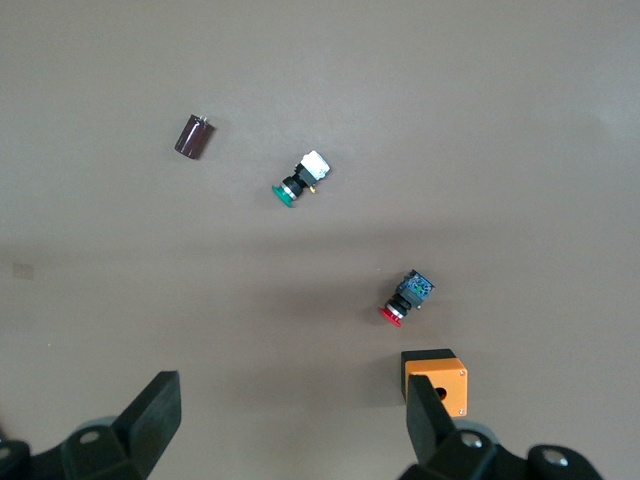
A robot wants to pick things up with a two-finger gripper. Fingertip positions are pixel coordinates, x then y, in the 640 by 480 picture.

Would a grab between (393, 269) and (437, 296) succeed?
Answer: Yes

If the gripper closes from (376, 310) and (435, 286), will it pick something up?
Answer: Yes

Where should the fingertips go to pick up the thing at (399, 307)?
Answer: [[389, 285], [422, 307]]

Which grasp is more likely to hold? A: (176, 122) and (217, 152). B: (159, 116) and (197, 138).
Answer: A

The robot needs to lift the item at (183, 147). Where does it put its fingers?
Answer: [[180, 129], [213, 147]]

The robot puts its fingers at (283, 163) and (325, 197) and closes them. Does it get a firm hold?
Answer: Yes

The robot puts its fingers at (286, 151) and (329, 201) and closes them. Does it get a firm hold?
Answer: Yes

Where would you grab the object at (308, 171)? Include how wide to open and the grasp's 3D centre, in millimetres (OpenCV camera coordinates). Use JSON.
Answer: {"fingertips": [[287, 163], [319, 197]], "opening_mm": 62, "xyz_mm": [-26, -82, 525]}

